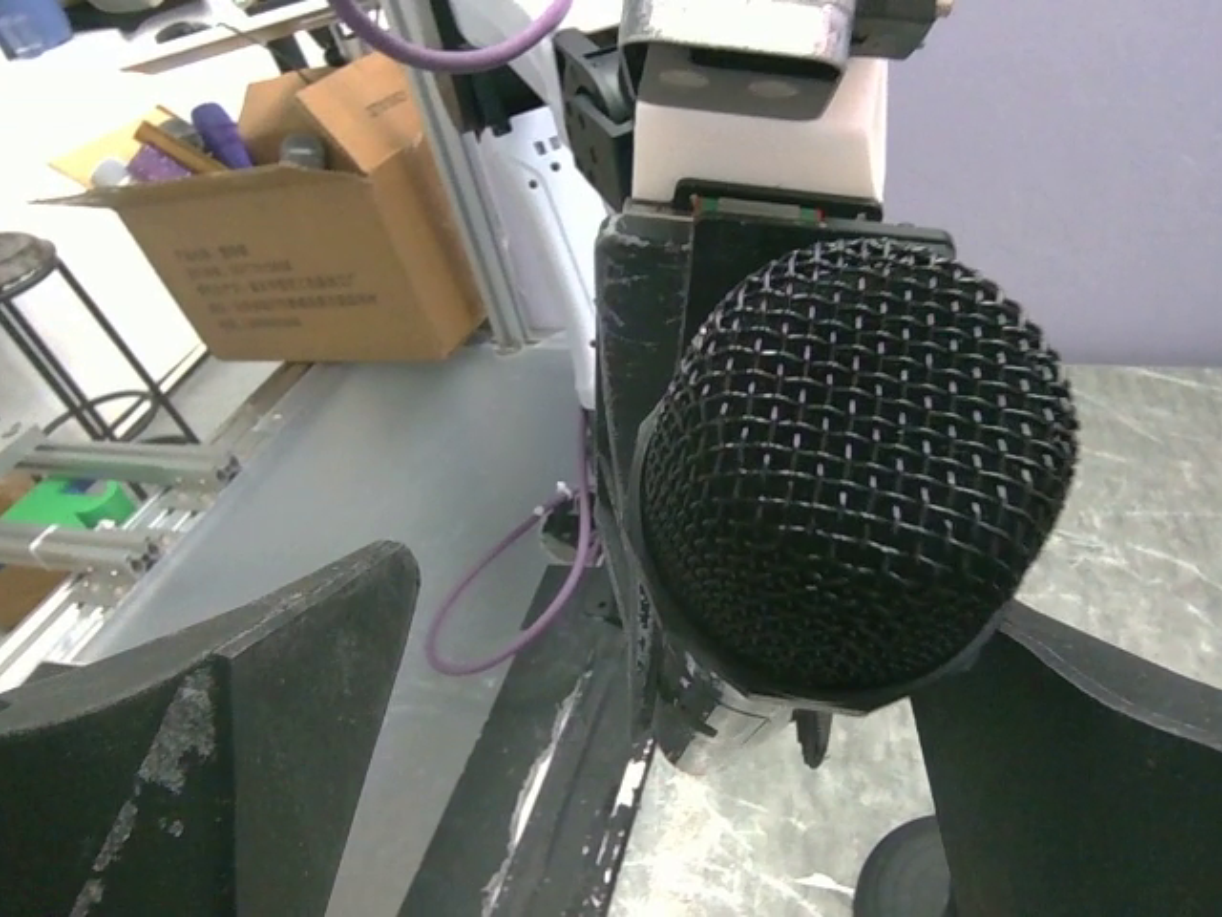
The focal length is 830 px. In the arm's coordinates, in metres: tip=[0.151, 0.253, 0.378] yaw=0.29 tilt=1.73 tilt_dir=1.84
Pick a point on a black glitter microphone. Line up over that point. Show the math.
Black glitter microphone: pixel (852, 476)
Where the gripper would land: below the picture
Offset right in the picture ≈ 0.030 m
Offset up in the picture ≈ -0.043 m (measured in the arm's xy plane; from this camera angle, the point appears above the landing spot)
Picture right, in the arm's axes = (cos(yaw), sin(yaw)) = (cos(0.29), sin(0.29)) = (0.958, 0.286)
Picture up, in the arm's axes = (-sin(yaw), cos(yaw)) = (-0.286, 0.958)
Move = offset right × picture right + offset up × picture up = 0.030 × (0.958, 0.286) + (-0.043) × (-0.286, 0.958) = (0.041, -0.033) m
New position = tip + move = (0.151, 0.253) + (0.041, -0.033) = (0.192, 0.220) m
Length of the move = √(0.041² + (-0.033)²) = 0.053 m
Lined up before moving (within 0.02 m)? 0.053 ≥ 0.02, so no
